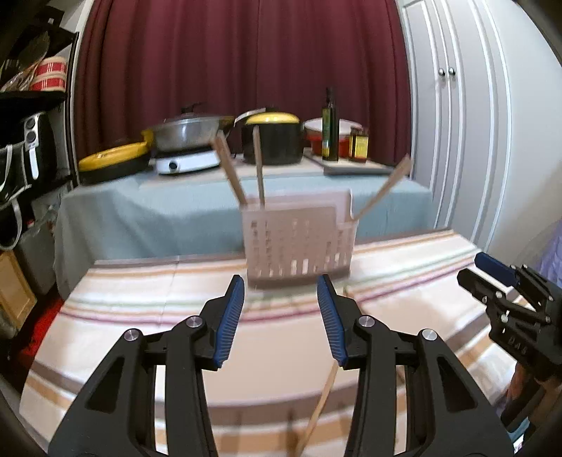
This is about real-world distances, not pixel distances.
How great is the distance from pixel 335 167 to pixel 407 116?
0.644 m

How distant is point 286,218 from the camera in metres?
0.305

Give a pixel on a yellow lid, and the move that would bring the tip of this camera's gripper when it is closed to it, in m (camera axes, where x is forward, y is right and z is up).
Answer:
(274, 118), offset (0.493, -0.023, 0.378)

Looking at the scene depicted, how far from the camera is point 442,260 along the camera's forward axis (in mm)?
401

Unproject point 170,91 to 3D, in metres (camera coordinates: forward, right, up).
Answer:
(0.804, -0.540, 0.664)

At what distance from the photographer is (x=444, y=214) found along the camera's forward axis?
862mm

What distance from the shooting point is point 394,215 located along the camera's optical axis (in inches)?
24.73

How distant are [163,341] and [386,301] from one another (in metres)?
0.340

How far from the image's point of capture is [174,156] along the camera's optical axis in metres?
0.562

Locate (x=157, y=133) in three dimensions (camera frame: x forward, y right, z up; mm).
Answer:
(519, -365, 276)

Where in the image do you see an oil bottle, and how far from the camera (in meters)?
[330, 127], 0.652 meters

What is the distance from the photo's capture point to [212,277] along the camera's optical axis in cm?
38.7

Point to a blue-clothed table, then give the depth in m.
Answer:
[148,207], 0.504 m

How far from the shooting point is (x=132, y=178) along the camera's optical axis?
22.72 inches

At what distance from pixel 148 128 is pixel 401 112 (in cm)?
108.6

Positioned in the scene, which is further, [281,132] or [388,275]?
[281,132]

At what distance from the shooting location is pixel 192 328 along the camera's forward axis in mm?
71

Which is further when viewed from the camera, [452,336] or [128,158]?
[128,158]

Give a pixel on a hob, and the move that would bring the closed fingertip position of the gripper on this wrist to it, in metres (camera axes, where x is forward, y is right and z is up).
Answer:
(188, 161), offset (0.449, -0.274, 0.229)

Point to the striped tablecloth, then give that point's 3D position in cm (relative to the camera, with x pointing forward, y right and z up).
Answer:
(134, 316), at (27.5, -24.3, -14.7)

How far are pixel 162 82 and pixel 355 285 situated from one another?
1.150m

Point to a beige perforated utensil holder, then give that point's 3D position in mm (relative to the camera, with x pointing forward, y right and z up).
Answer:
(299, 243), at (327, 27, -23)

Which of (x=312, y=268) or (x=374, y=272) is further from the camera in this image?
(x=374, y=272)
